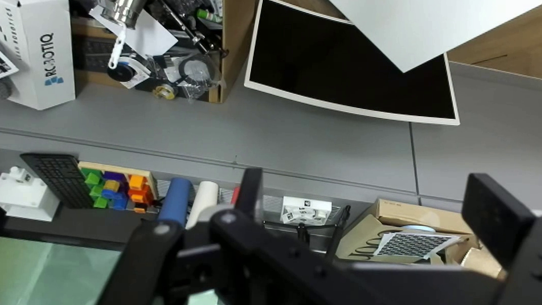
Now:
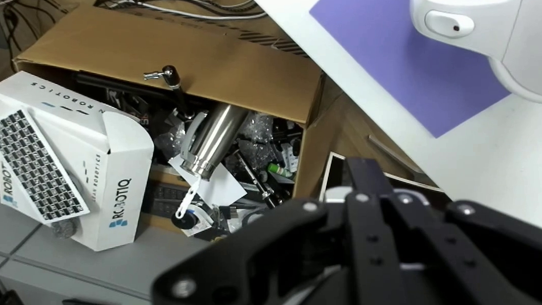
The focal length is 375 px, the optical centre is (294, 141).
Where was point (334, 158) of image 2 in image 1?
[265, 1]
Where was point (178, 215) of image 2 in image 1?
[111, 66]
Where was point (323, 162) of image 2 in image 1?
[253, 5]
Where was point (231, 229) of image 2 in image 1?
[170, 77]
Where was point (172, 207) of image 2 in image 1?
[105, 60]
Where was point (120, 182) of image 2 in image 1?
[42, 38]
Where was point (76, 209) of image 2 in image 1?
[3, 68]
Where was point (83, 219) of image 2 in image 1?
[15, 79]
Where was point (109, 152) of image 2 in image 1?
[19, 4]
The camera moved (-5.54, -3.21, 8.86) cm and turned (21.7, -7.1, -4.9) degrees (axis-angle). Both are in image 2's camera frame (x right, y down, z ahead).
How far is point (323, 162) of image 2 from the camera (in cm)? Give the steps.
Match in image 1: (253, 5)
Lens distortion: small
Corrected for the turn = (253, 5) rotated by (-21.7, 7.1, 4.9) degrees = (306, 152)
Shift in x = 306 - 323 = -17 px
Pixels from centre = 306 - 294 = 12 px
Depth = (focal length · move right - pixels from centre · move ahead) / shift = (375 · (-5.54) - 12 · 8.86) / (-17) = (-2077.5 - 106.32) / (-17) = -2183.82 / (-17) = 128.5 cm
